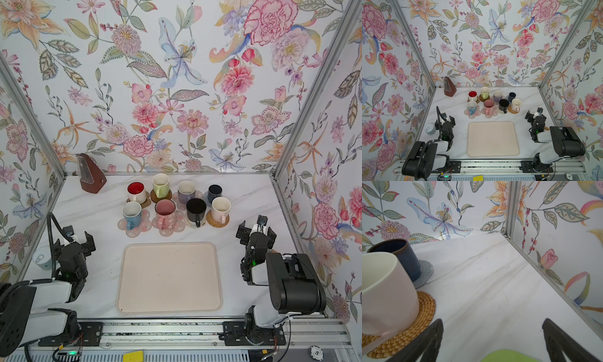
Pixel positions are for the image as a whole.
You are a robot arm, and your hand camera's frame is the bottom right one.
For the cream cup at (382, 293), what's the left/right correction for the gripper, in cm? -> 11.8 left
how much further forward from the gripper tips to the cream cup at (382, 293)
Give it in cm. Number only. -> 2.5
